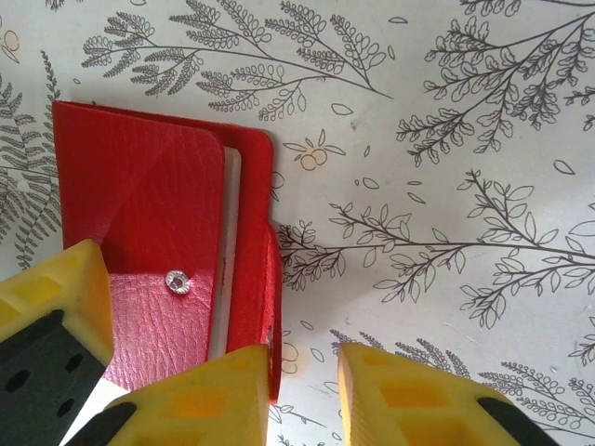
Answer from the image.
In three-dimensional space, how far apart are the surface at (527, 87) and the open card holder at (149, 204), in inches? Somewhere around 4.5 in.
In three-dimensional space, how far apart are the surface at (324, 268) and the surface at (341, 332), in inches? Somewhere around 0.9 in.
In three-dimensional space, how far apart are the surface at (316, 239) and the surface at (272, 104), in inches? Somewhere around 1.8 in.
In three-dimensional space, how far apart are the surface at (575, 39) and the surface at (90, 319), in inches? Somewhere around 6.0 in.
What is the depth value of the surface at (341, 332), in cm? Depth: 12.6 cm.
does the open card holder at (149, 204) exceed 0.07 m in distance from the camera Yes
